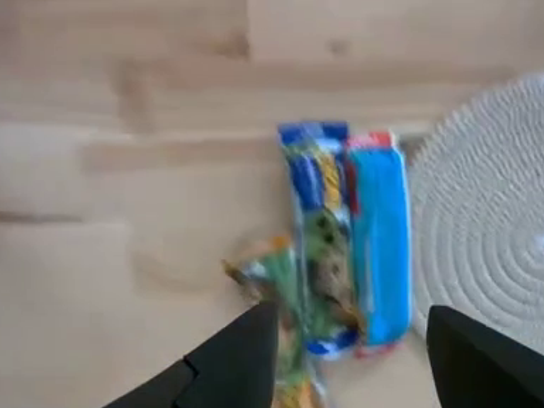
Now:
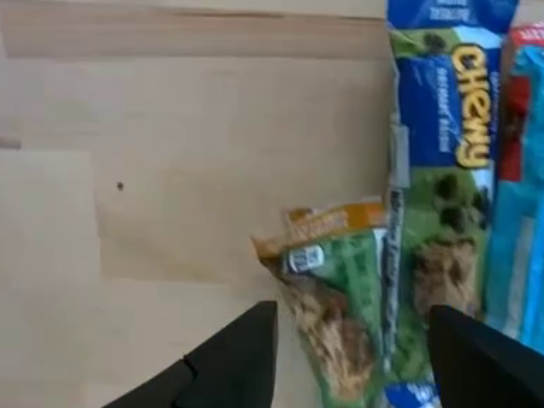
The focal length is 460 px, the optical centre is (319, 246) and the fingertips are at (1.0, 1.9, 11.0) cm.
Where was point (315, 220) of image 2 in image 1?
[256, 247]
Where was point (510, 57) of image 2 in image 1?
[346, 153]
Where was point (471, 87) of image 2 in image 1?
[327, 170]
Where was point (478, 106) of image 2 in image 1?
[332, 180]
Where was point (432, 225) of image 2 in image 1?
[319, 244]
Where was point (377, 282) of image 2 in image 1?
[294, 278]
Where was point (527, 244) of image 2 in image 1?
[369, 248]
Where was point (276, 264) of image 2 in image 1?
[234, 273]
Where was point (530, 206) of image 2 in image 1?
[366, 227]
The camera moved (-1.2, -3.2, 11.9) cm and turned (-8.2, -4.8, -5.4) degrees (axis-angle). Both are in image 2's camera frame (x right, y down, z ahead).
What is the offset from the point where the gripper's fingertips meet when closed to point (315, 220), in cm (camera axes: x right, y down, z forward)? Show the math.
Match in image 1: (256, 247)
Lens distortion: small
Corrected for the turn = (256, 247) rotated by (8.2, 4.8, 5.4) degrees = (298, 177)
Parallax in y = 177 − 220 = -43 px
Pixels from centre = 177 − 246 = -69 px
Depth = (focal length × move down − pixels from centre × move ahead) / parallax = (460 × (-3.2) − (-69) × 11.9) / (-43) = (-1472 − (-821.1)) / (-43) = -650.9 / (-43) = 15.1 cm
Right of the camera = (x − centre x) × depth / focal length = (315 − 319) × 15.1 / 460 = -0.1 cm
Down from the camera = (y − centre y) × depth / focal length = (220 − 246) × 15.1 / 460 = -0.9 cm
From the fingertips = (right, down, depth) − fingertips = (-0.1, -0.9, 15.1) − (1.0, 1.9, 11.0) = (-1.1, -2.8, 4.1) cm
Between the fingers? no
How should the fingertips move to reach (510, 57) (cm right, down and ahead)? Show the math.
Match in image 1: (346, 153)
Lens distortion: small
Corrected for the turn = (346, 153) rotated by (8.2, 4.8, 5.4) degrees = (399, 86)
Parallax in x = 399 − 510 = -111 px
Pixels from centre = 399 − 319 = 80 px
Depth = (focal length × move right − pixels from centre × move ahead) / parallax = (460 × (-1.2) − 80 × 11.9) / (-111) = (-552 − 952) / (-111) = -1504 / (-111) = 13.5 cm
Right of the camera = (x − centre x) × depth / focal length = (510 − 319) × 13.5 / 460 = 5.6 cm
Down from the camera = (y − centre y) × depth / focal length = (57 − 246) × 13.5 / 460 = -5.5 cm
From the fingertips = (right, down, depth) − fingertips = (5.6, -5.5, 13.5) − (1.0, 1.9, 11.0) = (4.6, -7.4, 2.5) cm
Between the fingers? no
